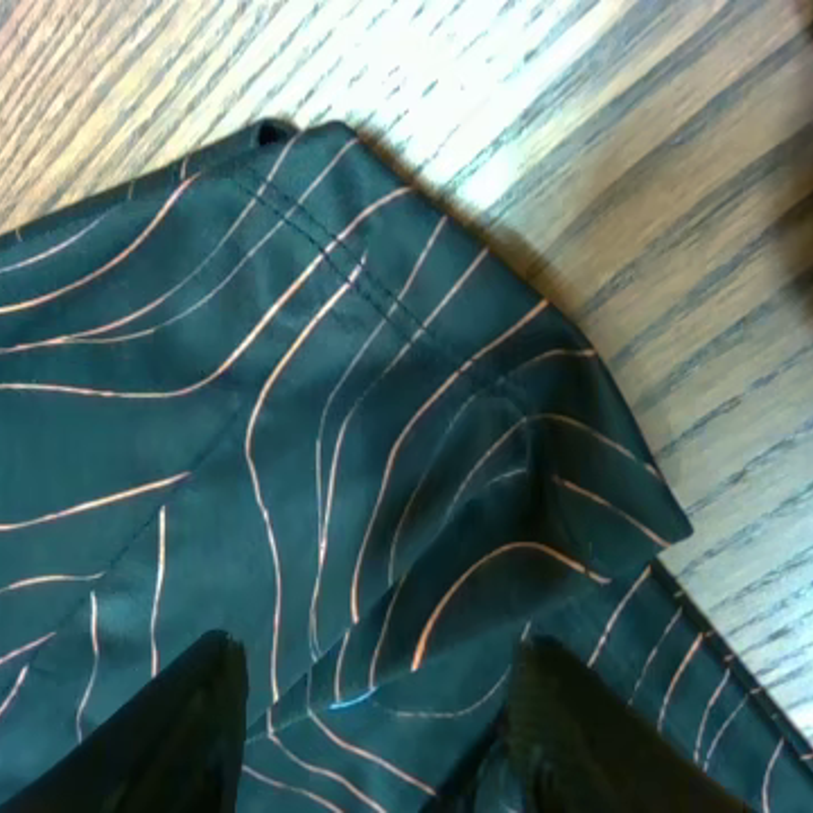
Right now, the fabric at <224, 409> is 71 millimeters from the gripper tips.
